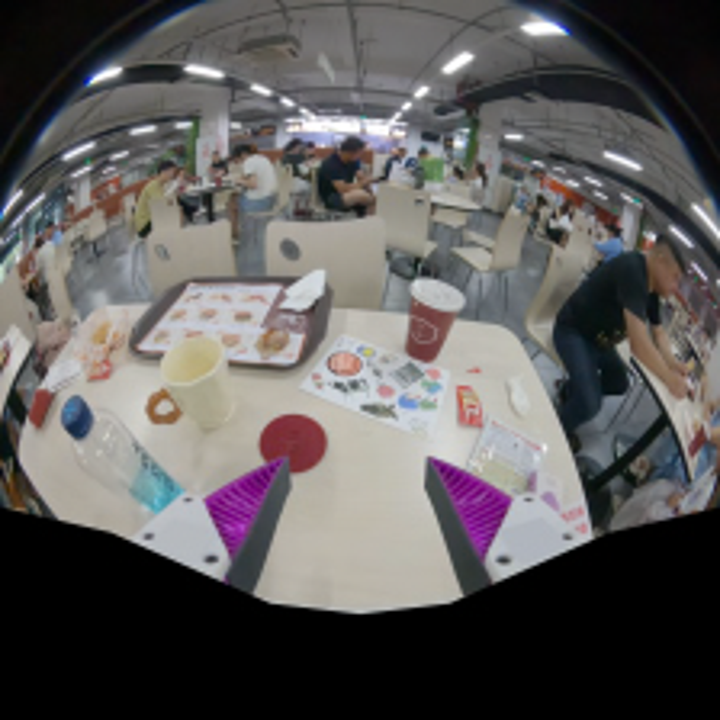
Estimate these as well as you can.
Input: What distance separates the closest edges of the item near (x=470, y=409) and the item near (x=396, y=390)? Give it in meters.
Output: 0.016 m
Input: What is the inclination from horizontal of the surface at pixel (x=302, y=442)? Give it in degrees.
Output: 1°
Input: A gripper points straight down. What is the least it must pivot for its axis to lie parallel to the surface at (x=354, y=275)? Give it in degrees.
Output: 10°
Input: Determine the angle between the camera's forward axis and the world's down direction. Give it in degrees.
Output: 46°
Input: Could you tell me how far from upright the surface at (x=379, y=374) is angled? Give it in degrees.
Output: 88°
